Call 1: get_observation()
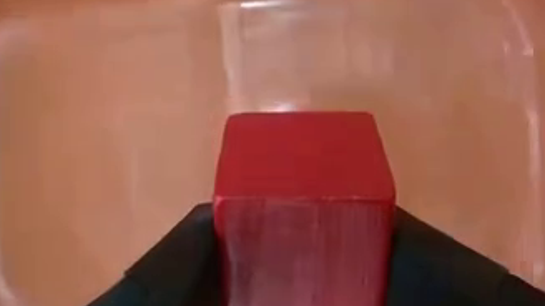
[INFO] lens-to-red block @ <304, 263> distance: 92mm
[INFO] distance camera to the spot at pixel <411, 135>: 212mm
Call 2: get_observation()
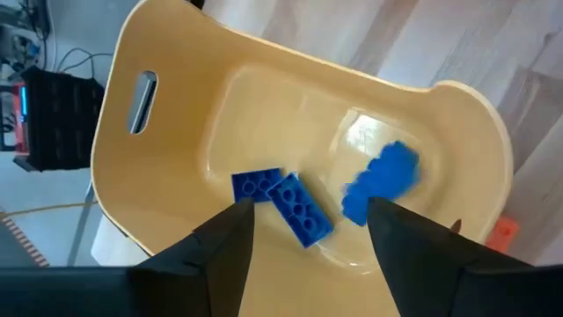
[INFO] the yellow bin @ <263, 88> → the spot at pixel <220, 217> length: 238mm
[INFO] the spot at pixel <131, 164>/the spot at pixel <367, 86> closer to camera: the spot at pixel <367, 86>
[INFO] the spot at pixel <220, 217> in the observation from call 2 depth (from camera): 85mm
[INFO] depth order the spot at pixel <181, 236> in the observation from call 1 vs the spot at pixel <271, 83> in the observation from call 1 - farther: the spot at pixel <271, 83> in the observation from call 1
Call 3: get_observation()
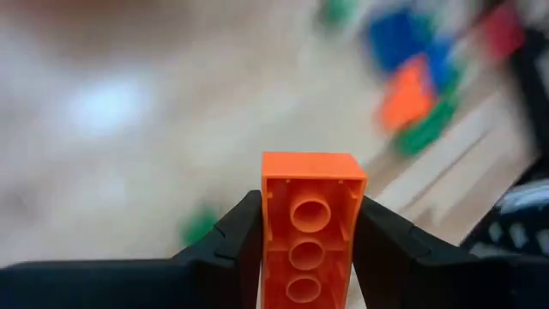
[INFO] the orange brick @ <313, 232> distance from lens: 91mm
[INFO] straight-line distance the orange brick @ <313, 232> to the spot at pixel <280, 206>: 14mm
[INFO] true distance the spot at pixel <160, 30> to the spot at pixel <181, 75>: 40mm
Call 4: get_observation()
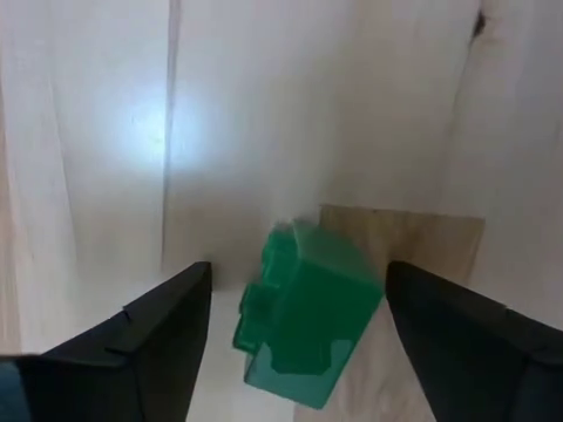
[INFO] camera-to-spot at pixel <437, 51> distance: 98mm
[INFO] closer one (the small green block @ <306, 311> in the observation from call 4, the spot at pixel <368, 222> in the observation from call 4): the small green block @ <306, 311> in the observation from call 4
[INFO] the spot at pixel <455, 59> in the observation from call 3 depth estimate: 374mm
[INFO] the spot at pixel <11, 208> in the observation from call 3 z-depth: 197mm
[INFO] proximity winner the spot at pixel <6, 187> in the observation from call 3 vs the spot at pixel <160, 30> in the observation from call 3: the spot at pixel <6, 187> in the observation from call 3
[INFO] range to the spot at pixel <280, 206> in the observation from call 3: 88mm
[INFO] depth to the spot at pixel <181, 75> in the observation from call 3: 241mm
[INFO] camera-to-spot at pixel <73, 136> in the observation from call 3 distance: 211mm
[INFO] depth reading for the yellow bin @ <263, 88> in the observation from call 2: 304mm
